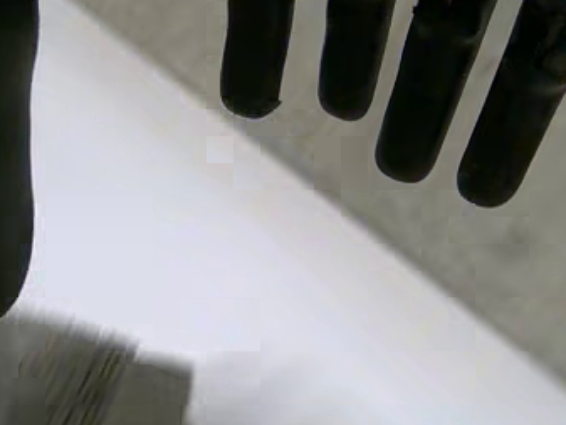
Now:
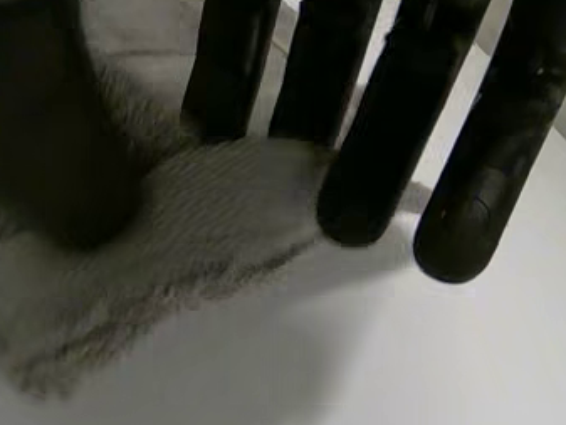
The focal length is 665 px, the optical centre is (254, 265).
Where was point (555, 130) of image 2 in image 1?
out of view
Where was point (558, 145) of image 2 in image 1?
out of view
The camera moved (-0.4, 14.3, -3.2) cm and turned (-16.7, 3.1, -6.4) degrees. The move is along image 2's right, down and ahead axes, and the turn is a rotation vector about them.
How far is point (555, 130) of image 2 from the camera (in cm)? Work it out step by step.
Match in image 1: out of view, so can't triangulate
Depth ~ 60.7 cm
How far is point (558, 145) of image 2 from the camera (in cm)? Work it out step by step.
Match in image 1: out of view, so can't triangulate
Depth ~ 56.2 cm
